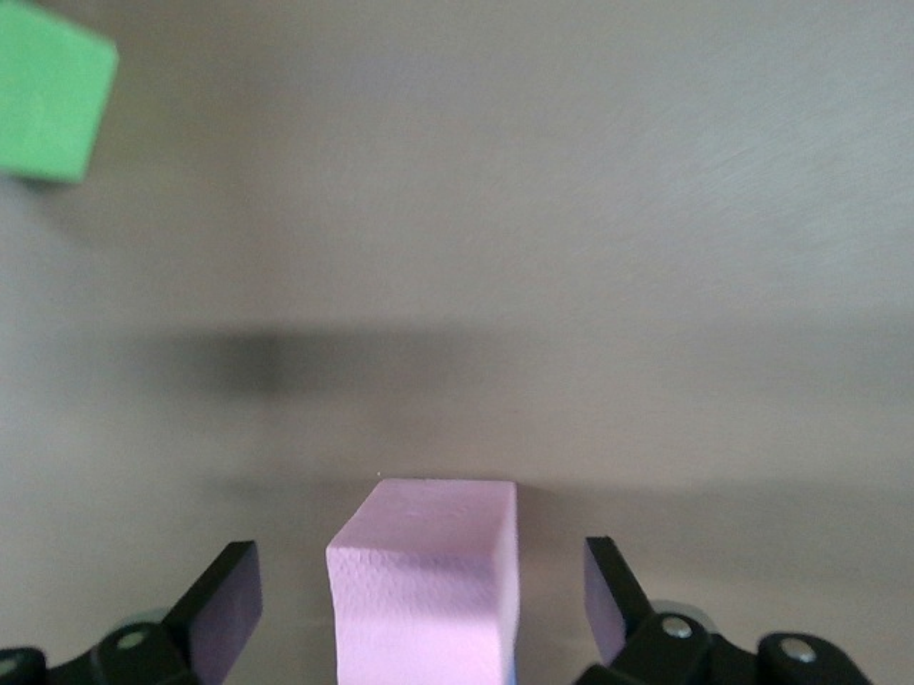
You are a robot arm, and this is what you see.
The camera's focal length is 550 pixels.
finger-to-pink block @ (423, 560) gap = 0.5 inches.
end effector lateral offset to the green block @ (59, 67) = Left by 6.2 inches.
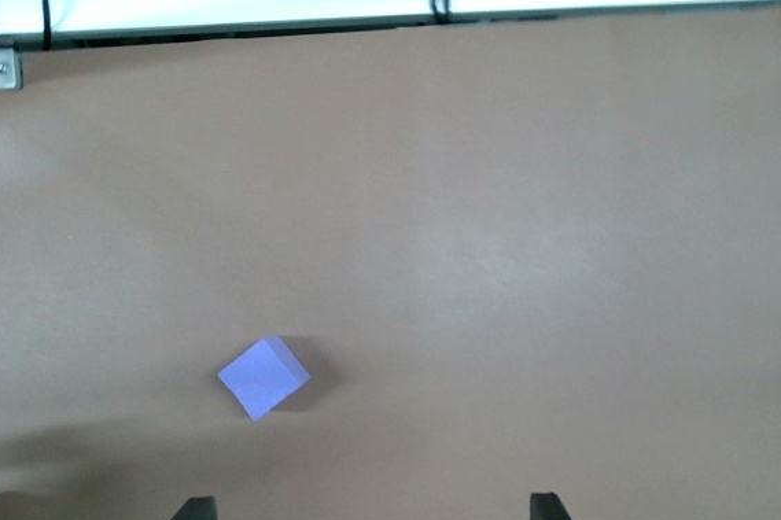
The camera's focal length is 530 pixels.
finger-to-purple block @ (265, 373) gap = 14.3 inches.
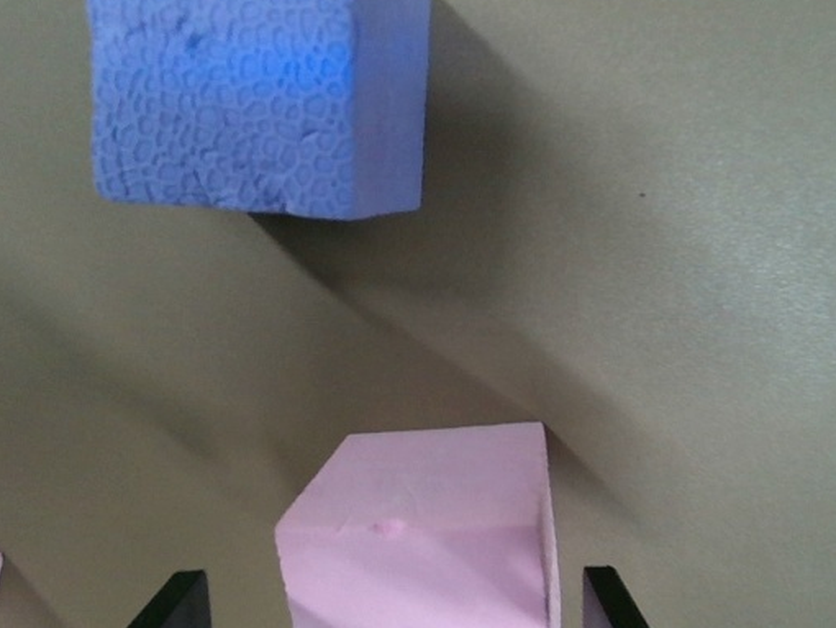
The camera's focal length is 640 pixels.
finger-to-light blue block @ (259, 72) gap = 4.8 inches.
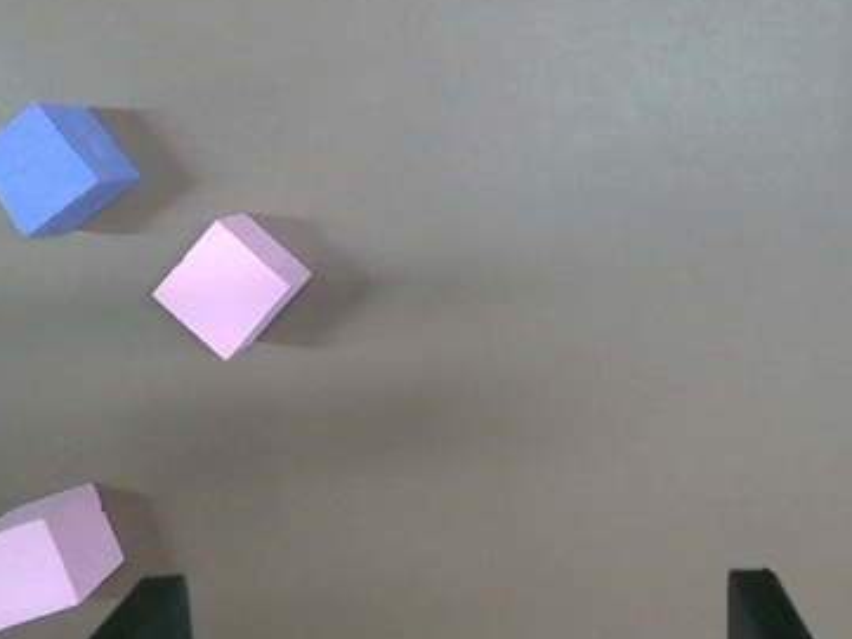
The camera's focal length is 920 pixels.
finger-to-pink block @ (237, 277) gap = 16.0 inches.
